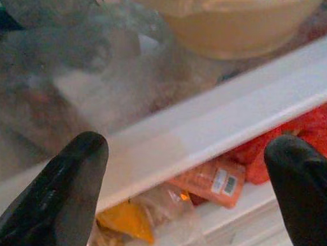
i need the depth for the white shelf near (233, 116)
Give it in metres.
About 0.132 m

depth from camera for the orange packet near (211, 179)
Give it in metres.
About 0.306 m

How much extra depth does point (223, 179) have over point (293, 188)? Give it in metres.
About 0.231 m

